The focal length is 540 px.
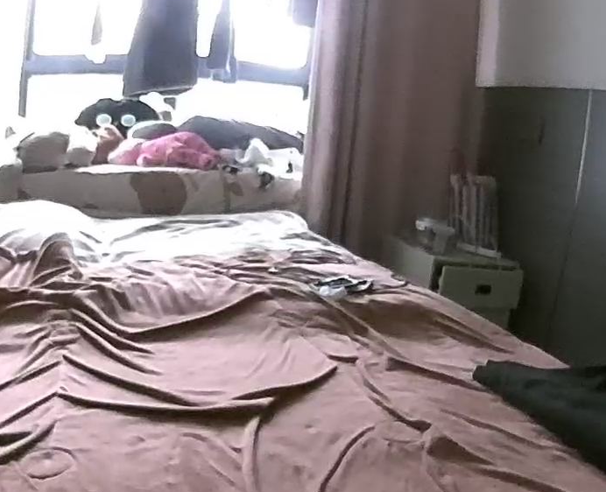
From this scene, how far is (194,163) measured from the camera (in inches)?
76.41

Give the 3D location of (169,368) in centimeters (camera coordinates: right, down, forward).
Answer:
(-17.6, 15.7, 68.1)

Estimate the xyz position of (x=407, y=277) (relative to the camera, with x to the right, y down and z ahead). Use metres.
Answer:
(0.374, 0.103, 1.917)

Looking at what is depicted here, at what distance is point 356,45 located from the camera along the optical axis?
194.2 cm

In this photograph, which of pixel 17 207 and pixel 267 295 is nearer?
pixel 267 295

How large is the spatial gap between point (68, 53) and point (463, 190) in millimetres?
1757

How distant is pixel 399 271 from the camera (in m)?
1.97

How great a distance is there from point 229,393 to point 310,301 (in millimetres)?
364

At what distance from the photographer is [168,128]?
6.665ft

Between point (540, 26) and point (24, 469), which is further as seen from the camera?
point (540, 26)

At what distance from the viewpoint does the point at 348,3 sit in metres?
1.90

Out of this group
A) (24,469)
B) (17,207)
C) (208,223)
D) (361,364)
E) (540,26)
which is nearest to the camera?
(24,469)

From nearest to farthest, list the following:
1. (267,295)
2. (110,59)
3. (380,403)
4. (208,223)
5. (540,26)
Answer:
1. (380,403)
2. (267,295)
3. (208,223)
4. (540,26)
5. (110,59)

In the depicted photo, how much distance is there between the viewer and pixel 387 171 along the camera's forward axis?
81.58 inches

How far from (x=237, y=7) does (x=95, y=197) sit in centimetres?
113.3

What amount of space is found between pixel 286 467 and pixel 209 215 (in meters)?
1.40

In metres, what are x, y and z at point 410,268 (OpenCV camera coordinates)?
(0.387, 0.072, 1.934)

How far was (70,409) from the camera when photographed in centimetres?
54.6

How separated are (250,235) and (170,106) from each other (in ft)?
3.42

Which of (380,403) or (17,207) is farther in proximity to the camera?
(17,207)

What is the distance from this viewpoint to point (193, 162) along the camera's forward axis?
1.94 m

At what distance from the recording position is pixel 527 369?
76.5 centimetres

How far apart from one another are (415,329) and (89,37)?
199.0 centimetres
